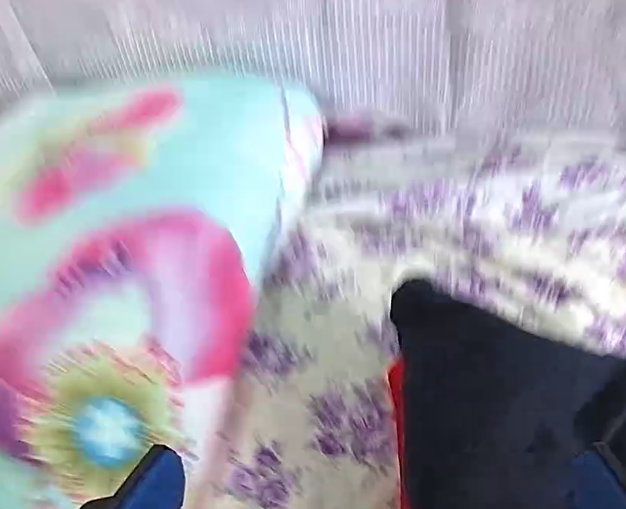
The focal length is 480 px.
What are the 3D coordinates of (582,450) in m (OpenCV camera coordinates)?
(0.153, 0.110, 0.228)

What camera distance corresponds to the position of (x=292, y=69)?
0.481 meters

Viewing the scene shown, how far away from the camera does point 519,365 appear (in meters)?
0.261

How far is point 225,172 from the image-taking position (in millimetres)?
380

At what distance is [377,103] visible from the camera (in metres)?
0.498

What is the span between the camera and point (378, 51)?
1.489ft

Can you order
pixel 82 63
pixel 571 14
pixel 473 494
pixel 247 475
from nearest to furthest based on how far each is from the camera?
pixel 473 494
pixel 247 475
pixel 571 14
pixel 82 63

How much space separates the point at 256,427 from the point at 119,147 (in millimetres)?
261

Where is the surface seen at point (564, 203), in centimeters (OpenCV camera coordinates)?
(22.6, -5.2, 39.4)

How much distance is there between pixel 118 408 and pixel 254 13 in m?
0.385

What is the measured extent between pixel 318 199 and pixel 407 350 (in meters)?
0.238

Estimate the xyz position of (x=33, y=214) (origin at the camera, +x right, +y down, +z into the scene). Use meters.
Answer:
(-0.229, -0.039, 0.346)

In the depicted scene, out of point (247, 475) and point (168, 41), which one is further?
point (168, 41)

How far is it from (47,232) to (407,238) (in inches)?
12.44

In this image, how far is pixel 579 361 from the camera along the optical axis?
0.866 ft

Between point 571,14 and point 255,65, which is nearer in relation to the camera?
point 571,14

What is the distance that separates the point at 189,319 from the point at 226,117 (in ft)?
0.701

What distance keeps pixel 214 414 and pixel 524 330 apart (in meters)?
0.205

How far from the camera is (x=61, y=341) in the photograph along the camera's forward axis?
253 millimetres

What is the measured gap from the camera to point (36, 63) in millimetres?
493

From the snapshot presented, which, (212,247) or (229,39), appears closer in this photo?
(212,247)

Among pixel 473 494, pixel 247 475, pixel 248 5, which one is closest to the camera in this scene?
pixel 473 494

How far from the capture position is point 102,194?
0.348 m
